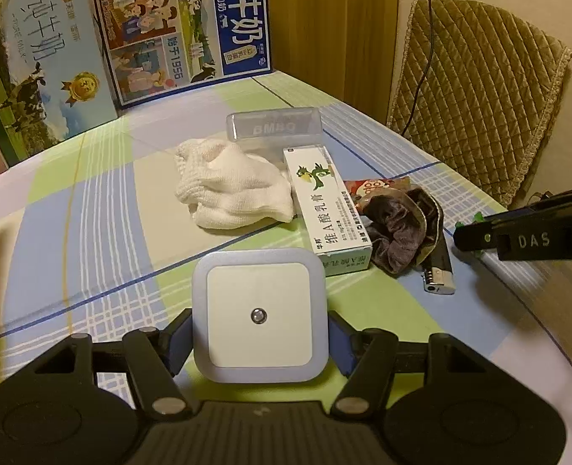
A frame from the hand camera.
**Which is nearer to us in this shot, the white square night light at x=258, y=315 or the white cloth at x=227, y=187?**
The white square night light

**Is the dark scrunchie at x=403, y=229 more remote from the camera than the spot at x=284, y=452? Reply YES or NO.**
YES

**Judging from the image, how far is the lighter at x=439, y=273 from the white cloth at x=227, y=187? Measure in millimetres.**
162 millimetres

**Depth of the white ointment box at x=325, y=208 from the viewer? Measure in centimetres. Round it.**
22 centimetres

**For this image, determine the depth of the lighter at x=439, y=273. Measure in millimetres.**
198 millimetres

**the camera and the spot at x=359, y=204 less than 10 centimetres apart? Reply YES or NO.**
NO

